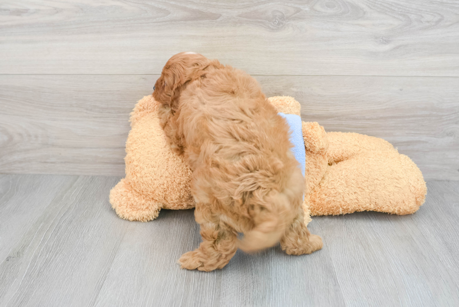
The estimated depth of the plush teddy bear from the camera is 63.4 cm.
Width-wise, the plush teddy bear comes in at 19.9 cm.
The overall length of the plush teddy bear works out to 45.9 cm.
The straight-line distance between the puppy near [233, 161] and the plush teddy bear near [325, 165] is 21.5 cm.
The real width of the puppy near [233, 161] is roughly 12.6 cm.
